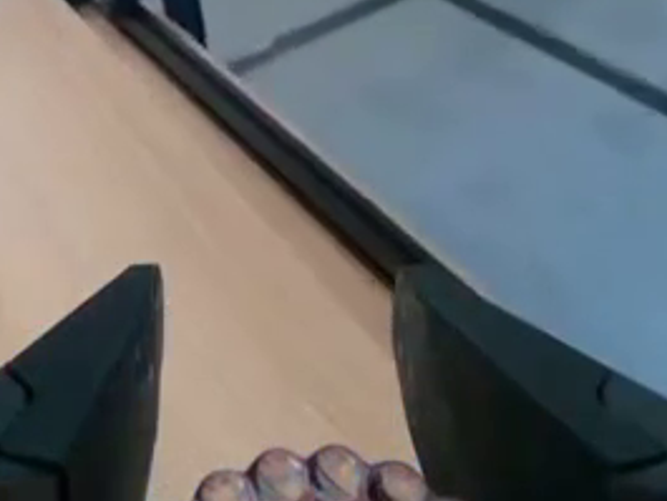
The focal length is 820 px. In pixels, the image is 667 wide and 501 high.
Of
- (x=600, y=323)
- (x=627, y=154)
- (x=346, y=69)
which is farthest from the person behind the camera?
(x=346, y=69)

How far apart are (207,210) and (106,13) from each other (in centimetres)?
40.5

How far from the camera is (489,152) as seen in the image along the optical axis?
1841mm

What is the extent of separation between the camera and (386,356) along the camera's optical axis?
8.31 inches

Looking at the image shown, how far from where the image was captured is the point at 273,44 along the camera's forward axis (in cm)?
215.2

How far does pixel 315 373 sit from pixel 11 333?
0.083 meters

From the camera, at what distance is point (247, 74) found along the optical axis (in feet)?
6.741

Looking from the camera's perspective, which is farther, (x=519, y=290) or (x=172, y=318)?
(x=519, y=290)

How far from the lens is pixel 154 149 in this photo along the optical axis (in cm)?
26.8

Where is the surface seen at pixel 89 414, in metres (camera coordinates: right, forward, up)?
(-0.020, 0.067, -0.013)

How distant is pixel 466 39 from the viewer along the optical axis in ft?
7.033

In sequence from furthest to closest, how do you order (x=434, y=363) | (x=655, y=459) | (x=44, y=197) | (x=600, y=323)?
(x=600, y=323)
(x=44, y=197)
(x=434, y=363)
(x=655, y=459)

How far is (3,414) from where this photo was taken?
0.065 m

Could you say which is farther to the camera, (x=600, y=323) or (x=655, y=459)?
(x=600, y=323)

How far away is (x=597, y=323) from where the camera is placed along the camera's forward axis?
152.9cm

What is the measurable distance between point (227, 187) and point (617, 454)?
0.198 meters

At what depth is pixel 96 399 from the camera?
6.9cm

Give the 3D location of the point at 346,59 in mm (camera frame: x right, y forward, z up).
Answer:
(28, 2099, 491)

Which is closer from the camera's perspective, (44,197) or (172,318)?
(172,318)

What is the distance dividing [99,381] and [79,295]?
0.161 m

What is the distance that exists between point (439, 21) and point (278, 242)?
6.819ft

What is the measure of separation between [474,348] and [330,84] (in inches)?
78.08

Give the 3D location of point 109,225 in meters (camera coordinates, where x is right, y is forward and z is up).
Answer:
(-0.068, 0.244, 0.008)
